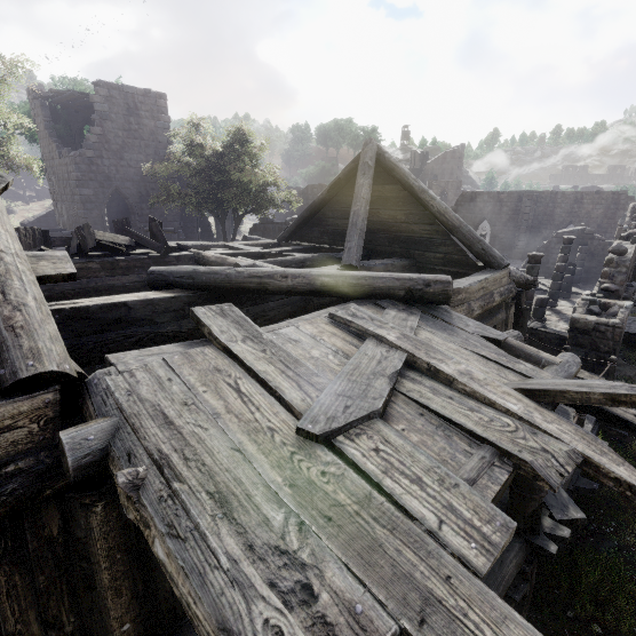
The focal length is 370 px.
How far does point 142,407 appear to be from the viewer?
2670 mm

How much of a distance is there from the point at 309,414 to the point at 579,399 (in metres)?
2.55

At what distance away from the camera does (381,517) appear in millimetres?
2105

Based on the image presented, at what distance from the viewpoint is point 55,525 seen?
9.45 feet

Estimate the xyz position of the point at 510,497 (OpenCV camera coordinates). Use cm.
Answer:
(281, 260, 518)

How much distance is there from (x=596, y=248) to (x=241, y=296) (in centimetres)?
3019

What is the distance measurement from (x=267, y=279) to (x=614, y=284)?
13568 millimetres

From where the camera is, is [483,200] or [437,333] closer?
[437,333]

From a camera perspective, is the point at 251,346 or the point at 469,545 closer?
the point at 469,545

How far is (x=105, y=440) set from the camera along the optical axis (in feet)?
8.12

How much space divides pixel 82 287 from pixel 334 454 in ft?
26.3

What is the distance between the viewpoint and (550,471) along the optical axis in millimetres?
2607

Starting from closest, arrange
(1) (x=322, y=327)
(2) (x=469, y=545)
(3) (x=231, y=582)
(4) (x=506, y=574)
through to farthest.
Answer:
(3) (x=231, y=582) < (2) (x=469, y=545) < (1) (x=322, y=327) < (4) (x=506, y=574)

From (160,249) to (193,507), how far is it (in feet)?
28.4

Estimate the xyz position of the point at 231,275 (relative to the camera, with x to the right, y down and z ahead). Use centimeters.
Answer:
(-136, -68, 587)

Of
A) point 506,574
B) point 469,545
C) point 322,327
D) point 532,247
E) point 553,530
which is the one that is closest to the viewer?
point 469,545

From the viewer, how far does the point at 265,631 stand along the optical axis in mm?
1552

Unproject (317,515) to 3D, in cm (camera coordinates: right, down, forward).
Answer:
(0, 113, 207)

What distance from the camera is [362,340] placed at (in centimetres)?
417

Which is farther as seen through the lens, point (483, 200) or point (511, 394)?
point (483, 200)

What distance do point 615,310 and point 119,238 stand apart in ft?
48.4

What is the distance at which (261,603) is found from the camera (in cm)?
165

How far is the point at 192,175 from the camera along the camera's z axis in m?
19.3
